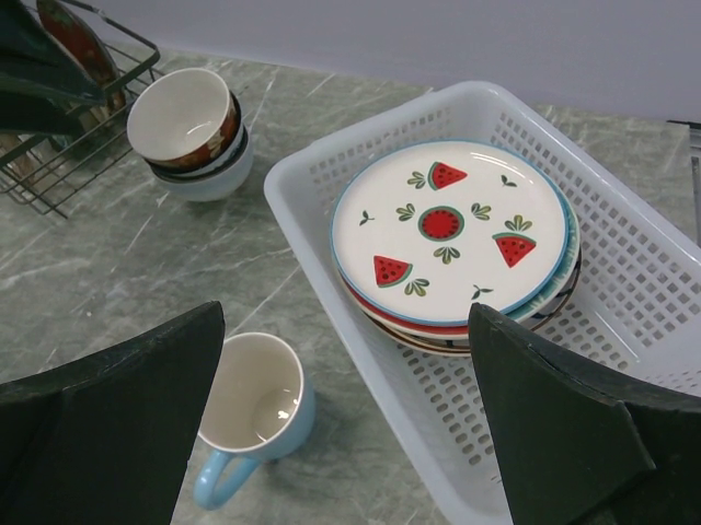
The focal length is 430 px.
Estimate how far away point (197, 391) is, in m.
0.126
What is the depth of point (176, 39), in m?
0.704
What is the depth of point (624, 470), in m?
0.061
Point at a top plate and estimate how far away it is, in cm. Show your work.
Position in the image: (449, 224)
Endpoints: (331, 232), (566, 232)
Span in pixels = 566 - 331 = 235 px
Physical span: about 20.3 cm
Distance = focal length * physical span / span in pixels = 430 * 20.3 / 235 = 37.1 cm
